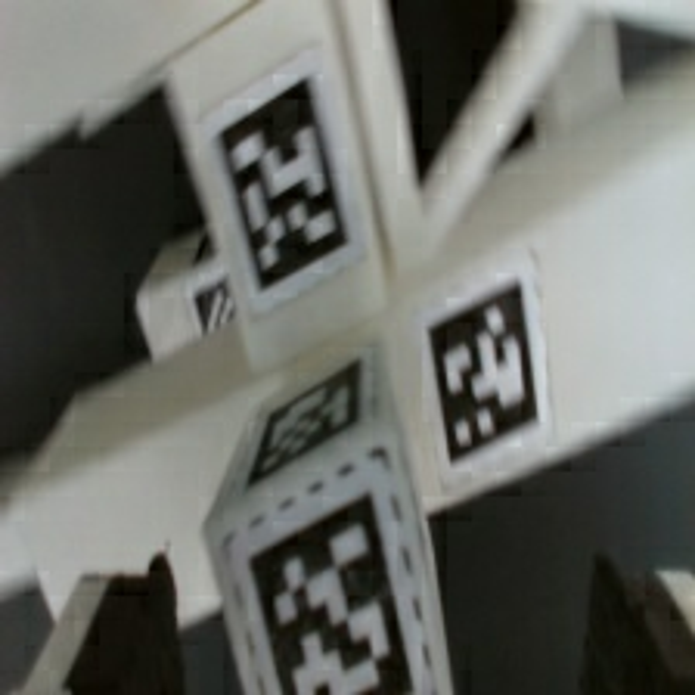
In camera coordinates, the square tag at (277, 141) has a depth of 9.3 centimeters.
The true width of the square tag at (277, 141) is 2.2 centimeters.
